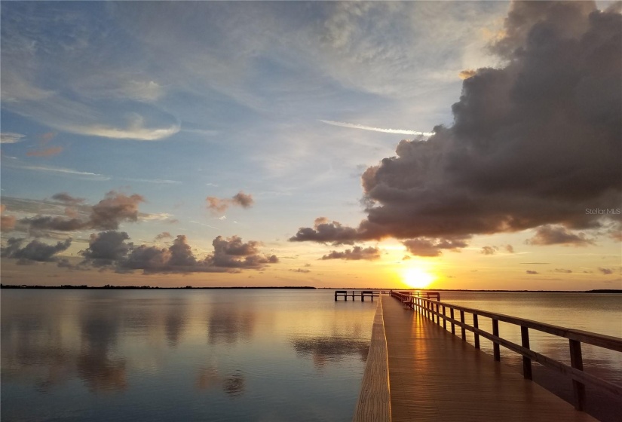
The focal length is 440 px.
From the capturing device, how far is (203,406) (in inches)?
588

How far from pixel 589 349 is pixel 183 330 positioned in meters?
29.7

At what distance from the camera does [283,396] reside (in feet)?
53.5

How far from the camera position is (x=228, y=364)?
72.4 feet

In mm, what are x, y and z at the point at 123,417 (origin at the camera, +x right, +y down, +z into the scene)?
(-6055, 6675, 14086)

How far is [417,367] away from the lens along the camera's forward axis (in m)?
8.95

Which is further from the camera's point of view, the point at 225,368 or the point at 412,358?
the point at 225,368

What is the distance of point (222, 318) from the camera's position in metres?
50.8

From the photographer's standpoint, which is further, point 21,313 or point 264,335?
point 21,313

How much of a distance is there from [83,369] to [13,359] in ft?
19.5

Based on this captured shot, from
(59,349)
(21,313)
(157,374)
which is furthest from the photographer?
(21,313)

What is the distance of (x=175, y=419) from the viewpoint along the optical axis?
13797mm

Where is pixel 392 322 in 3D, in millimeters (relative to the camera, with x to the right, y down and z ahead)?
(3613, 4967, 19375)

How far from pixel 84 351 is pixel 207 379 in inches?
486

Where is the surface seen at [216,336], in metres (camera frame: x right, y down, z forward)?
(-7.03, 9.36, 32.56)

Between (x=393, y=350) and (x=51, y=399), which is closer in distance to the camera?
(x=393, y=350)

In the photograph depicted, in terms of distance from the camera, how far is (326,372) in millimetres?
20094

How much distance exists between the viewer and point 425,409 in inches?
236

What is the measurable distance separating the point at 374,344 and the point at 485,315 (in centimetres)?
325

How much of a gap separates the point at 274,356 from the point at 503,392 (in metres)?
18.8

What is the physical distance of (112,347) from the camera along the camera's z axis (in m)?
27.9

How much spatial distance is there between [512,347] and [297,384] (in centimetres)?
1162

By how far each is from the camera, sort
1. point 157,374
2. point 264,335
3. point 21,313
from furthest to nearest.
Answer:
point 21,313, point 264,335, point 157,374
